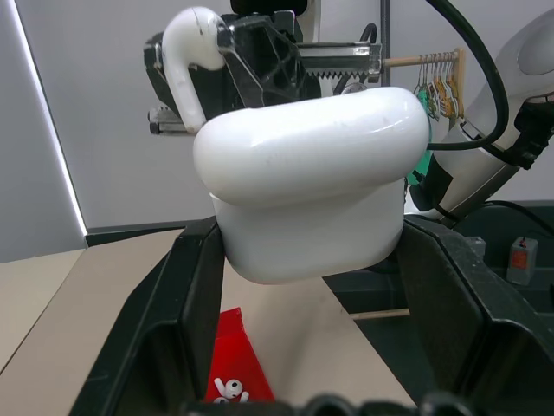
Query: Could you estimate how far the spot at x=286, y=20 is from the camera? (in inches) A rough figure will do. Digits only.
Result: 5
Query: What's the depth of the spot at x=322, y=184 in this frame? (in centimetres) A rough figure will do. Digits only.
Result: 7
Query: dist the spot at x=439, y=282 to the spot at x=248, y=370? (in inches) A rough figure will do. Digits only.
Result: 11
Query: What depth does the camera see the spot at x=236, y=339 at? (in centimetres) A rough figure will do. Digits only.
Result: 36
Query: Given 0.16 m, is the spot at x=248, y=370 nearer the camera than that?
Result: no
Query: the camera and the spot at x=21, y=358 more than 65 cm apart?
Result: no
